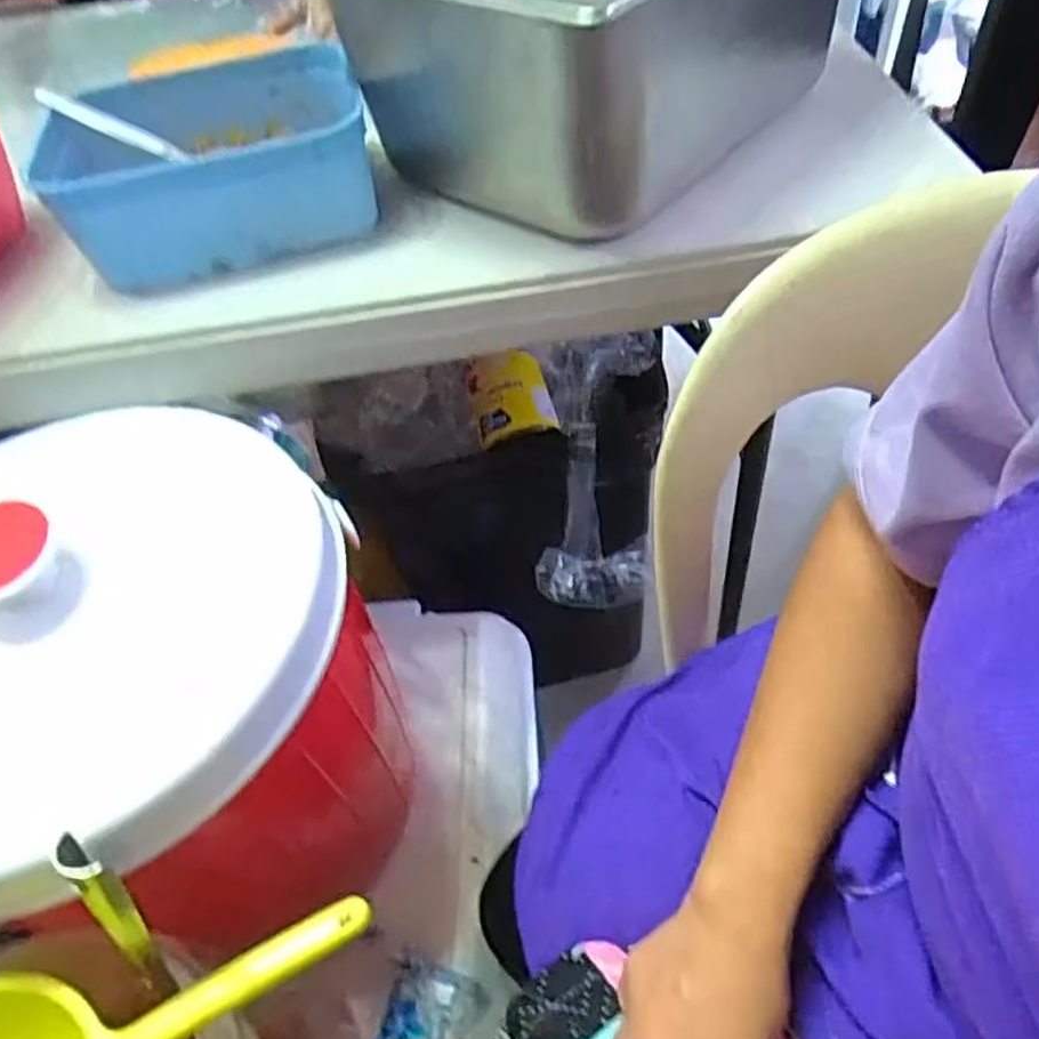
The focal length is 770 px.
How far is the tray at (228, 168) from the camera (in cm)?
49.9
